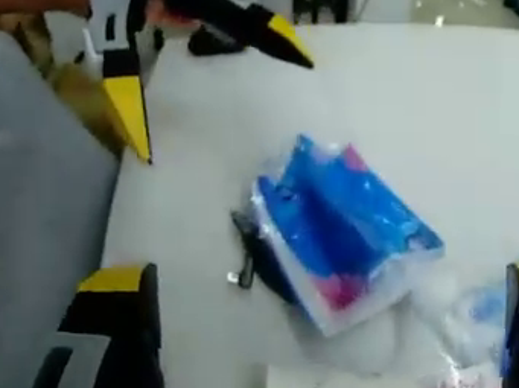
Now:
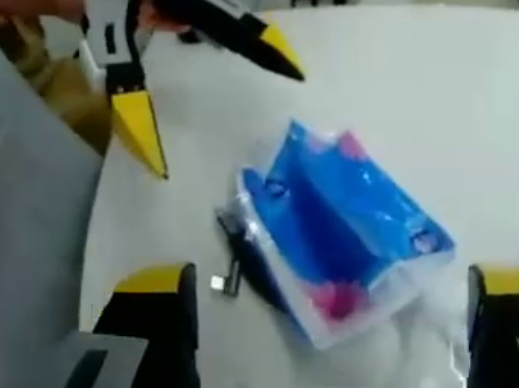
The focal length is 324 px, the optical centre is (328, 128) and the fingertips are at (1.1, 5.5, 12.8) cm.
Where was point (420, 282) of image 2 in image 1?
[414, 277]
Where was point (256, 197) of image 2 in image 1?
[268, 200]
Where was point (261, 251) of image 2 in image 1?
[273, 248]
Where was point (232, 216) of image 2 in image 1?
[246, 218]
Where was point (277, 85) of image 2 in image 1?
[285, 100]
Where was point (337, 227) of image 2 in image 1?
[341, 227]
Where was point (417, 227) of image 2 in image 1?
[411, 229]
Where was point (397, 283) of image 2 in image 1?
[394, 278]
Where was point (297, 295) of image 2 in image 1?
[306, 287]
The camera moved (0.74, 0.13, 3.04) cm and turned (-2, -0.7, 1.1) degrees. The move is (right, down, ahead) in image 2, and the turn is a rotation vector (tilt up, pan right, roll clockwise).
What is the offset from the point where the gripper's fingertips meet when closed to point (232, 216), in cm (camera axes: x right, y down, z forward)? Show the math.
Match in image 1: (246, 218)
Lens distortion: small
With the camera's turn undone = (246, 218) rotated by (2, 0.7, -1.1) degrees = (253, 207)
Disparity in x = 253 - 232 = 21 px
Pixels from centre = 253 - 328 = -75 px
Depth = (focal length · move right - pixels from centre · move ahead) / disparity = (324 · 0.74 - (-75) · 3.04) / 21 = (239.76 - (-228)) / 21 = 467.76 / 21 = 22.3 cm
Right of the camera ≈ -7.1 cm
Down from the camera ≈ 6.5 cm
From the fingertips = (right, down, depth) - fingertips = (-7.1, 6.5, 22.3) - (1.1, 5.5, 12.8) = (-8.2, 1.0, 9.5) cm
Between the fingers? no
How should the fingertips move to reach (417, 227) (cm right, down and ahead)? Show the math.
Match in image 1: (411, 229)
Lens distortion: too large to triangulate
Depth ≈ 19.2 cm
Right of the camera ≈ 5.6 cm
Down from the camera ≈ 6.3 cm
From the fingertips = (right, down, depth) - fingertips = (5.6, 6.3, 19.2) - (1.1, 5.5, 12.8) = (4.5, 0.8, 6.4) cm
Between the fingers? no
